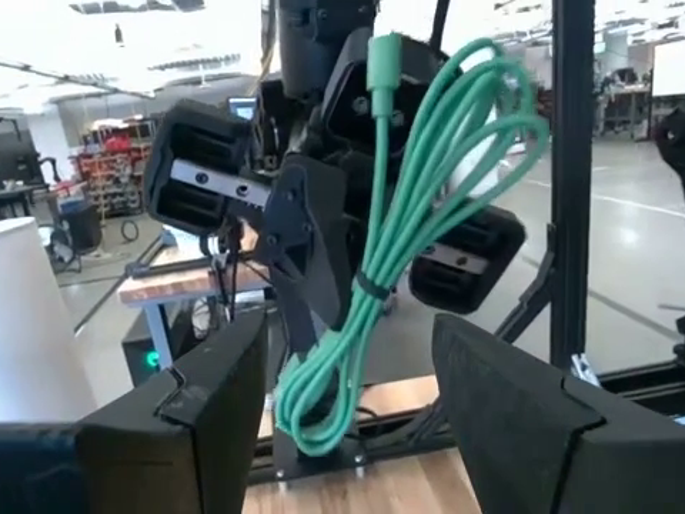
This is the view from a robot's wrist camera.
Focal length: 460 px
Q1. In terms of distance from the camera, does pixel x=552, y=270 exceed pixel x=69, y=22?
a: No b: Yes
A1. a

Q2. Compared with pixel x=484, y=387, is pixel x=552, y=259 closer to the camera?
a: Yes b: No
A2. b

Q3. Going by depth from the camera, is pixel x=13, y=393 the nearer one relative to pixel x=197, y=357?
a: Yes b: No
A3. b

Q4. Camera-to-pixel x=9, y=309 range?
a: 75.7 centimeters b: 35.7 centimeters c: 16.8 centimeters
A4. b

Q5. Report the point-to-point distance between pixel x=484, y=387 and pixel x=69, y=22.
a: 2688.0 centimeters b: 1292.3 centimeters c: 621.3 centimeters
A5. c

